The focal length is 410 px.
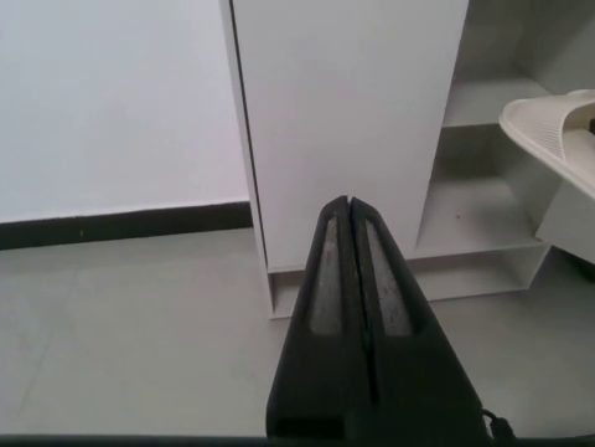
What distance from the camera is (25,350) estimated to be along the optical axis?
2.171 ft

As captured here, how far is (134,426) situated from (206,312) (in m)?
0.197

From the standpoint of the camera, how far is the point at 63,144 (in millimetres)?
685

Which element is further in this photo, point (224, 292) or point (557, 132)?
point (224, 292)

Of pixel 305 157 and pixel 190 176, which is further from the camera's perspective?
pixel 190 176

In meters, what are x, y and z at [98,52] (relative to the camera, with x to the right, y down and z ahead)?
(-0.290, -0.249, 0.603)

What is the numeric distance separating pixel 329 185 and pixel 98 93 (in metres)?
0.404

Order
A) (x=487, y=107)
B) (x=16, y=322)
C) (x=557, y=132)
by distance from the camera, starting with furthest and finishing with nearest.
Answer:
1. (x=16, y=322)
2. (x=487, y=107)
3. (x=557, y=132)

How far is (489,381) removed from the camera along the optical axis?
603 mm

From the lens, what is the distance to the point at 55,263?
77.3cm

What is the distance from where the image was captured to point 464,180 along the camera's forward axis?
0.720 m

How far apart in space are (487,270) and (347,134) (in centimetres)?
45.0

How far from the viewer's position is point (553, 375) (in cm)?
60.6

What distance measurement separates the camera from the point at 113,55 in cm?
60.7

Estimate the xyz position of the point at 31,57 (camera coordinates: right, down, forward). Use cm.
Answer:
(-38.4, -23.9, 60.0)

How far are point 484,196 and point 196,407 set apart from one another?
577 millimetres

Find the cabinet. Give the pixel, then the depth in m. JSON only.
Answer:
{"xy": [342, 124], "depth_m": 0.444}

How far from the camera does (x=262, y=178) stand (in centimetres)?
47.6
